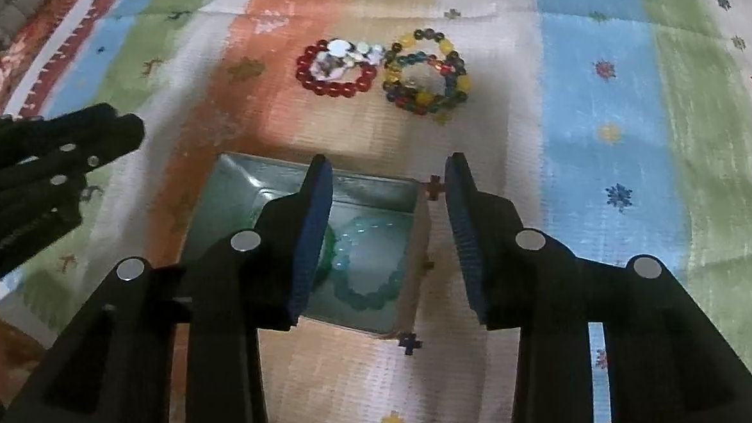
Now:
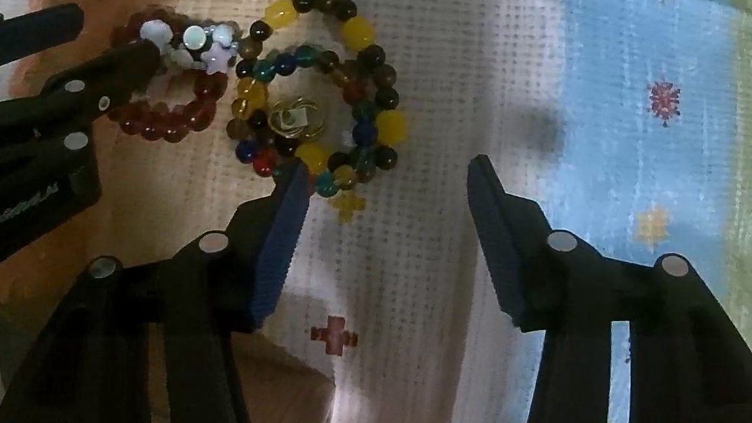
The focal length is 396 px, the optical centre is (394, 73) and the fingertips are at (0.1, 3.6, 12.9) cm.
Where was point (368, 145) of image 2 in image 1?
[452, 91]
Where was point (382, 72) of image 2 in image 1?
[458, 61]
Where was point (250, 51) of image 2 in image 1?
[391, 56]
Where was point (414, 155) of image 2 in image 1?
[475, 95]
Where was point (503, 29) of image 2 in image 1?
[513, 42]
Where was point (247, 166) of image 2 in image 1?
[392, 103]
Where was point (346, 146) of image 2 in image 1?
[442, 92]
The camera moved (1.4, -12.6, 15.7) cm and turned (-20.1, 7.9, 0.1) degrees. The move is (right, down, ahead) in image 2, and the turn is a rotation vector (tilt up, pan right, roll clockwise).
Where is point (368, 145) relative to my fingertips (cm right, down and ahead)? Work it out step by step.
Match in image 1: (452, 91)
Lens distortion: small
Corrected for the turn = (452, 91) rotated by (20.1, -7.9, -0.1) degrees = (398, -52)
Shift in y = -52 - 145 = -197 px
Pixels from centre = -52 - 73 = -125 px
Depth = (focal length × move down - pixels from centre × move ahead) / shift = (396 × (-12.6) - (-125) × 15.7) / (-197) = (-4989.6 - (-1962.5)) / (-197) = -3027.1 / (-197) = 15.4 cm
Right of the camera = (x - centre x) × depth / focal length = (368 - 394) × 15.4 / 396 = -1.0 cm
Down from the camera = (y - centre y) × depth / focal length = (145 - 73) × 15.4 / 396 = 2.8 cm
Offset = (right, down, depth) - fingertips = (-1.0, 2.8, 15.4) - (0.1, 3.6, 12.9) = (-1.1, -0.8, 2.5) cm
Is that point where the fingertips would close? no
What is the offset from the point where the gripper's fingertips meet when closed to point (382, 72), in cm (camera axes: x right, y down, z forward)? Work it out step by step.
Match in image 1: (458, 61)
Lens distortion: small
Corrected for the turn = (458, 61) rotated by (20.1, -7.9, -0.1) degrees = (405, -85)
Shift in y = -85 - 72 = -157 px
Pixels from centre = -85 - 73 = -158 px
Depth = (focal length × move down - pixels from centre × move ahead) / shift = (396 × (-12.6) - (-158) × 15.7) / (-157) = (-4989.6 - (-2480.6)) / (-157) = -2509 / (-157) = 16.0 cm
Right of the camera = (x - centre x) × depth / focal length = (382 - 394) × 16.0 / 396 = -0.5 cm
Down from the camera = (y - centre y) × depth / focal length = (72 - 73) × 16.0 / 396 = 0.0 cm
Offset = (right, down, depth) - fingertips = (-0.5, 0.0, 16.0) - (0.1, 3.6, 12.9) = (-0.6, -3.6, 3.1) cm
Is that point where the fingertips would close? no
